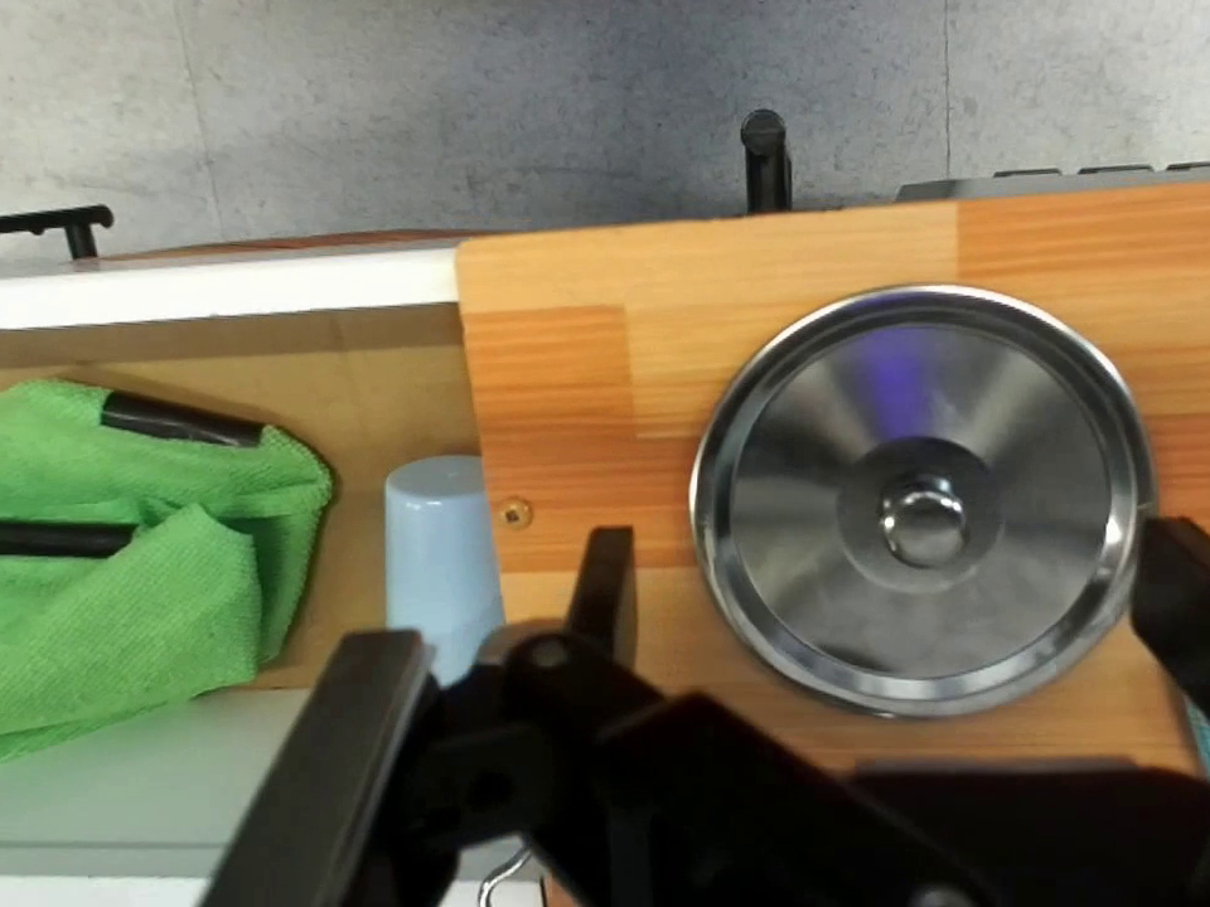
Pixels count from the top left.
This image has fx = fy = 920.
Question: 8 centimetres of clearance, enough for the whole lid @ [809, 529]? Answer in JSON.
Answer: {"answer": false}

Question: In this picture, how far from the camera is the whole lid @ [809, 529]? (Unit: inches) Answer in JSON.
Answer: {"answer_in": 8.0}

